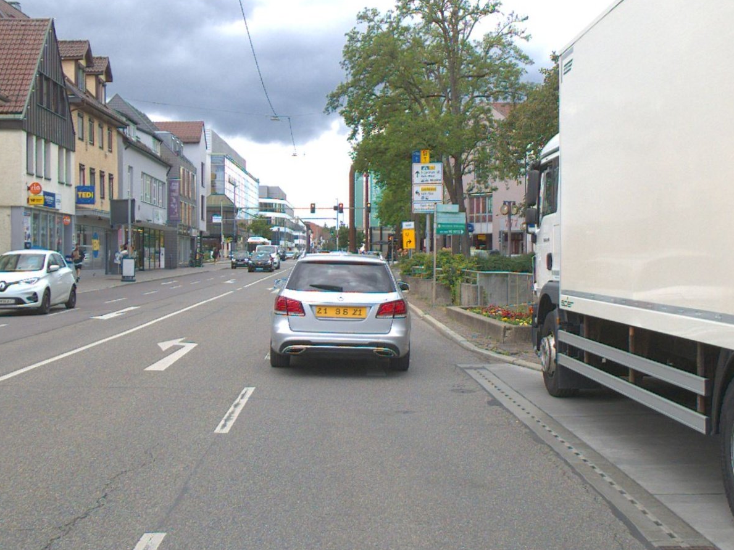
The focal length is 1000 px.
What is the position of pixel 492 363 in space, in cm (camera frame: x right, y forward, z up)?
(179, 1432, -121)

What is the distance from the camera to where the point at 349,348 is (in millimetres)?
11901

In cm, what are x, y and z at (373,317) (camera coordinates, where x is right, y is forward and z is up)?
(8, 1192, -49)

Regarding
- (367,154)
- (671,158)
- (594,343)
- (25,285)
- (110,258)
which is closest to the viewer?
(671,158)

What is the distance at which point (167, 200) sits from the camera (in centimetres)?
7882

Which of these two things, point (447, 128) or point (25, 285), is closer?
point (25, 285)

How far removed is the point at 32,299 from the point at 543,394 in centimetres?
1701

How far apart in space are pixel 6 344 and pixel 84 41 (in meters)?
40.7

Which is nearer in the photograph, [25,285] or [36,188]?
[25,285]

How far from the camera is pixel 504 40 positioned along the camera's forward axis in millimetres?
61420

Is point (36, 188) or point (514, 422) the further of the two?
point (36, 188)

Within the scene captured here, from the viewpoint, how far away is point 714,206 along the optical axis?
19.7ft

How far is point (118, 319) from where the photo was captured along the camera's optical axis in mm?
21894

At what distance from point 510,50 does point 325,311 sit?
5308cm

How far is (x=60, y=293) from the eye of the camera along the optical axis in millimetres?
25559

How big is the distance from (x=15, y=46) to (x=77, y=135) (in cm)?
725

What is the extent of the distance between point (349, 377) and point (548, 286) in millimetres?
2720

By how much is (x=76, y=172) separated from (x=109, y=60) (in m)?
9.70

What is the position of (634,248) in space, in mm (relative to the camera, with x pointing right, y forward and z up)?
(2037, 7603, 190)

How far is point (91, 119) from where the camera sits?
5430 centimetres

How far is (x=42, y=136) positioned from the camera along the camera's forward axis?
145 feet

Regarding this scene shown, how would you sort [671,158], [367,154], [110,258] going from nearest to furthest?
[671,158]
[367,154]
[110,258]

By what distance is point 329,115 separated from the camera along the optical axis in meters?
54.6
